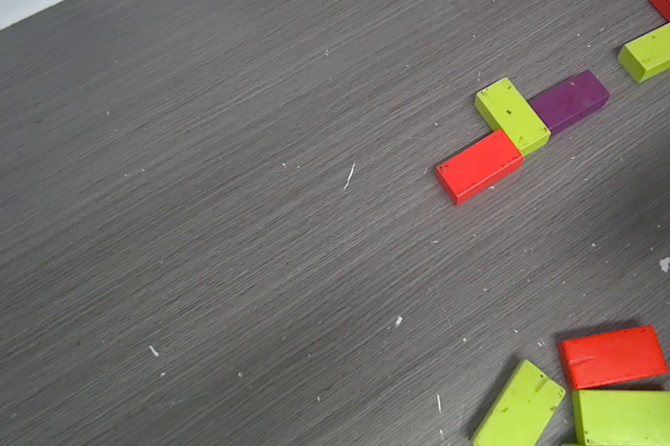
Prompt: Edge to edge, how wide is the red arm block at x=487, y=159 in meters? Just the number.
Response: 0.032

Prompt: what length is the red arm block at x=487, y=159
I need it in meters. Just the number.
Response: 0.062

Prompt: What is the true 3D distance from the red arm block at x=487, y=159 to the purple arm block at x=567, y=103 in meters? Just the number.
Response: 0.080

